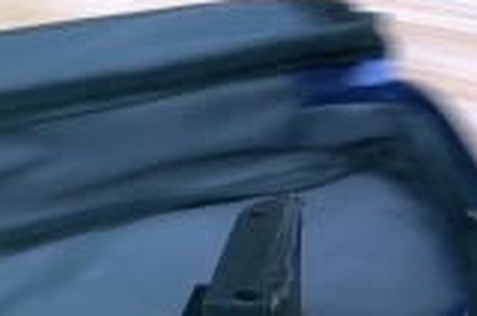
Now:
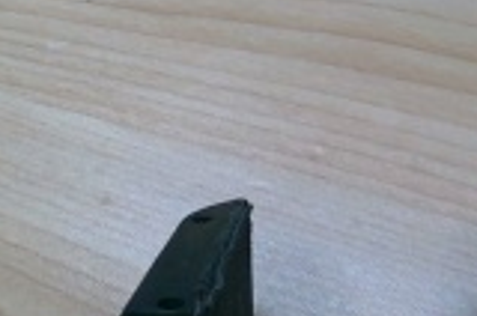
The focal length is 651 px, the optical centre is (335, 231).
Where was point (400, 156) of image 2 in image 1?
out of view
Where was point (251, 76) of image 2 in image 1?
out of view
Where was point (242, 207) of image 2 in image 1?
on the gripper
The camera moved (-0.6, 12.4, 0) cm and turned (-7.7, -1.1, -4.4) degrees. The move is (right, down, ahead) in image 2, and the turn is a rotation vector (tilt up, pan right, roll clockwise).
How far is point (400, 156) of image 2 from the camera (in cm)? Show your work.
Match in image 1: out of view, so can't triangulate
Depth by eye ~ 12.9 cm
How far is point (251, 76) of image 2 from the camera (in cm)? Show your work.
Match in image 1: out of view, so can't triangulate
Depth by eye ~ 13.8 cm
